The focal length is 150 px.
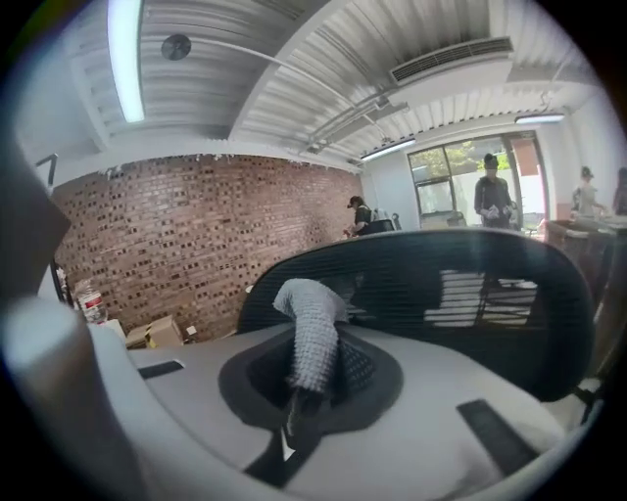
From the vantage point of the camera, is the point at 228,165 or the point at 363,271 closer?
the point at 363,271

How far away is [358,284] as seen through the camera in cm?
11.3

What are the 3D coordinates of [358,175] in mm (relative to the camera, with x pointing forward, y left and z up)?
(3681, -1177, 1945)

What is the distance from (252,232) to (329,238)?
149.3 cm

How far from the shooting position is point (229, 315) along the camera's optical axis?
1.536 m

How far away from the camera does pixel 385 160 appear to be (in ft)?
10.396

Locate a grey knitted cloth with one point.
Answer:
(312,328)

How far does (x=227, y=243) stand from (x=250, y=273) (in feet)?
1.530

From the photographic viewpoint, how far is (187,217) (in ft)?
4.161

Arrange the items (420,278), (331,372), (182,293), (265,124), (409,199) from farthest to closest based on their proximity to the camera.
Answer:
(409,199)
(265,124)
(182,293)
(420,278)
(331,372)

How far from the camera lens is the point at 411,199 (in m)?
3.058

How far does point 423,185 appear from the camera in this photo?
2.855 meters

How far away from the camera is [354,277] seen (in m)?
0.116

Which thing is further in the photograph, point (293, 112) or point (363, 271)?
point (293, 112)

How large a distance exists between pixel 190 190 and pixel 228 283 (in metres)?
1.144

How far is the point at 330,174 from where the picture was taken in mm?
2885

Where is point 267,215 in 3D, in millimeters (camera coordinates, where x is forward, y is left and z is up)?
(1941, 639, 432)

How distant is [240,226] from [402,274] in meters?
1.880
